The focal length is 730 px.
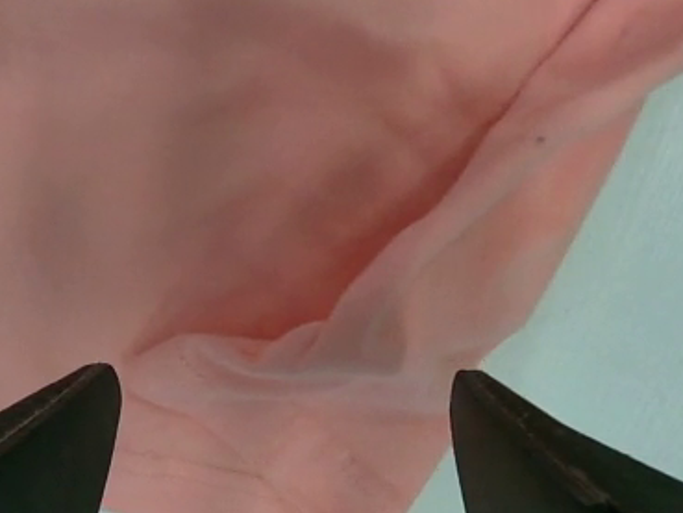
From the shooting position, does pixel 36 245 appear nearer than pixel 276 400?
Yes

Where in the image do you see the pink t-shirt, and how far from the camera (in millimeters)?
[319, 487], 234 millimeters

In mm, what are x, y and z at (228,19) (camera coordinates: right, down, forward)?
(-29, -61, 189)

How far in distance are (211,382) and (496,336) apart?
0.088 meters

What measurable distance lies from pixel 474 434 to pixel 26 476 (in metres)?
0.076

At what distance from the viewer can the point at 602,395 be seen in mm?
243

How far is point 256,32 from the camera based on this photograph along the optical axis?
19.0 centimetres

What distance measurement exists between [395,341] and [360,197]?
43mm

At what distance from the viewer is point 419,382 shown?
0.221 m

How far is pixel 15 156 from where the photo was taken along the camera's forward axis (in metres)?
0.190

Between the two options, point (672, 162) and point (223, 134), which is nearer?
point (223, 134)

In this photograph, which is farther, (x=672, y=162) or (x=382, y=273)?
(x=672, y=162)

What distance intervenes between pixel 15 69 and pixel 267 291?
89 mm

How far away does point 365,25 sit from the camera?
194mm

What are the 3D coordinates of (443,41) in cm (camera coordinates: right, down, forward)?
(2.7, -5.7, 19.8)

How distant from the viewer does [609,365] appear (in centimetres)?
24.0

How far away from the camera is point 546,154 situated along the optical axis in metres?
0.203

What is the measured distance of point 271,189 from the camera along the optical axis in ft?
0.666
